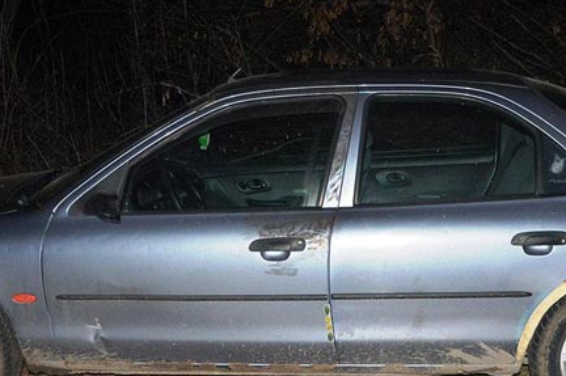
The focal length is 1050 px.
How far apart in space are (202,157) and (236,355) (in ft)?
3.63

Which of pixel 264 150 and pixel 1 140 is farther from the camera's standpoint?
pixel 1 140

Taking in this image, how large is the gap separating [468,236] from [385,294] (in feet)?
1.44

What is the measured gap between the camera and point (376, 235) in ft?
15.0

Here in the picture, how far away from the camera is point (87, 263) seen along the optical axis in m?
4.78

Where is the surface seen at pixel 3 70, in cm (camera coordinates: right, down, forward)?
(-226, -95, 859)

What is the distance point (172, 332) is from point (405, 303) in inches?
42.1

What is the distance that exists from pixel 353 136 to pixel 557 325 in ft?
4.02

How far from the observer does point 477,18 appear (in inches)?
372

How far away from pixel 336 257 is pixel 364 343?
427mm

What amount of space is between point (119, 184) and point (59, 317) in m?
0.68

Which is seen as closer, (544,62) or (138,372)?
(138,372)

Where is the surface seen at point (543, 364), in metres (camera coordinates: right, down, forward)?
(1.15, 0.78, 4.61)

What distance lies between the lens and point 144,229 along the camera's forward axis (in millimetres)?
4751

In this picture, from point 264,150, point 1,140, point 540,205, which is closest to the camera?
point 540,205

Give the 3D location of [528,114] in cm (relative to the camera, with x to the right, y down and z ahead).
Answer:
(109, -33, 467)

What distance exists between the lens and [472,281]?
14.9 feet

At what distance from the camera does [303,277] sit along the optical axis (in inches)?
181

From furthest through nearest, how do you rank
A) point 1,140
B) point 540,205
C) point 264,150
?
point 1,140
point 264,150
point 540,205

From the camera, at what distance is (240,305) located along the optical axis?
4.69 meters

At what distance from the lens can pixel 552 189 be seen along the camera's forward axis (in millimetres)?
4603

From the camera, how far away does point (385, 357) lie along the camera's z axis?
4.69m

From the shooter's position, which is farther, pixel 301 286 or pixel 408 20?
pixel 408 20
